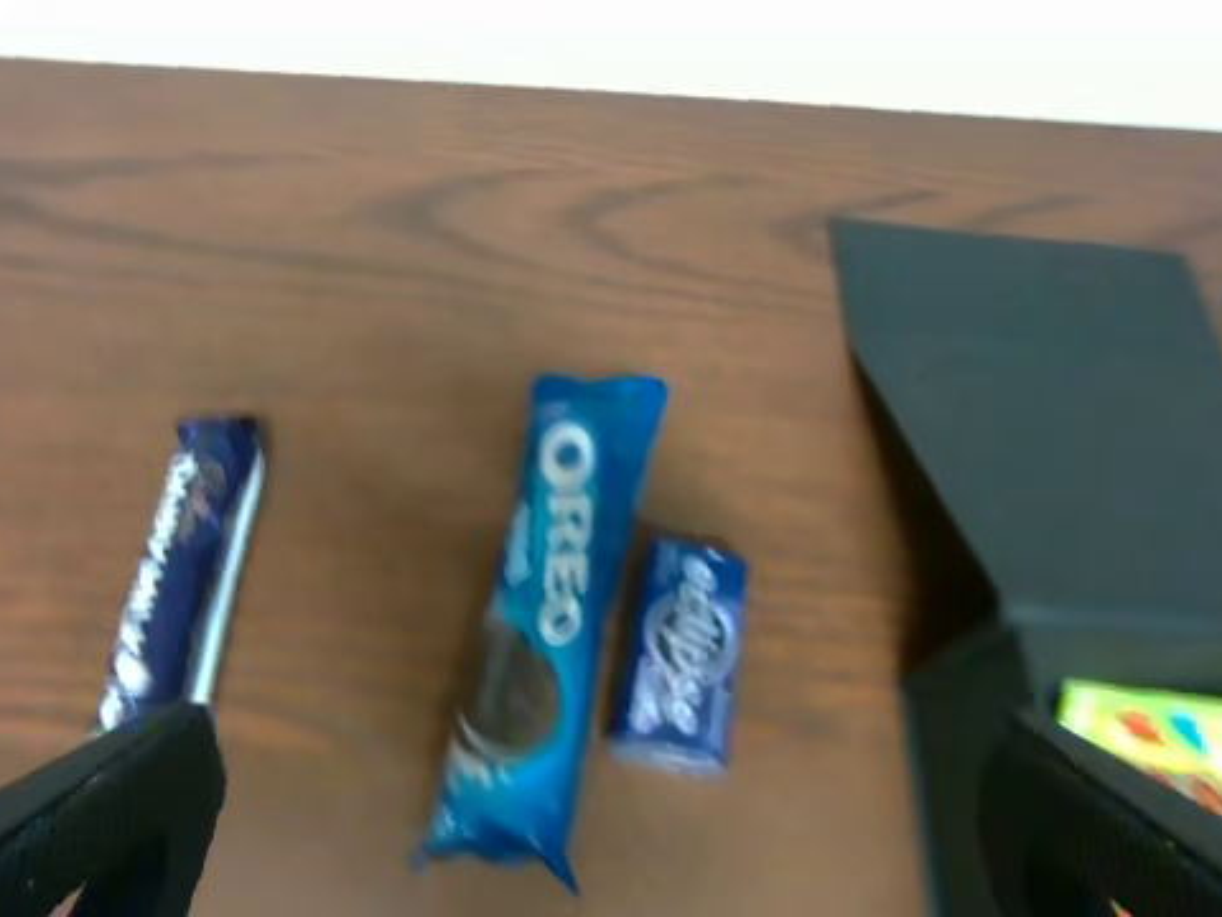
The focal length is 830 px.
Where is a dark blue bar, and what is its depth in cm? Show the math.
Pixel: (179, 574)
Edges: (138, 565), (234, 588)
Size in pixels = sqrt((234 - 138)^2 + (588 - 565)^2) = 99 px
True size ≈ 3.3 cm
Distance = focal length * true size / size in pixels = 830 * 3.3 / 99 = 27.7 cm
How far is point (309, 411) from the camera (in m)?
0.349
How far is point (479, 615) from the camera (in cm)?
31.4
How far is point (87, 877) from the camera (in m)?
0.073
